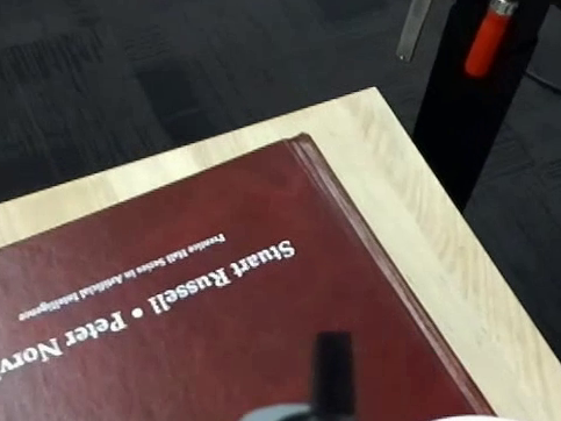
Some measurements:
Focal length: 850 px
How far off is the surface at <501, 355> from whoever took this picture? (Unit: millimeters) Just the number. 379
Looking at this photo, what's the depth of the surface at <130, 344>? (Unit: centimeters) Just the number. 33.1
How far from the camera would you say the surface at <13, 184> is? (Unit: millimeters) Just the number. 1445
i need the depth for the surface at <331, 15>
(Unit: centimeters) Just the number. 171.9
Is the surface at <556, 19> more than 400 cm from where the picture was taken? No.
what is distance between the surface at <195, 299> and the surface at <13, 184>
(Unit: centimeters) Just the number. 117.4
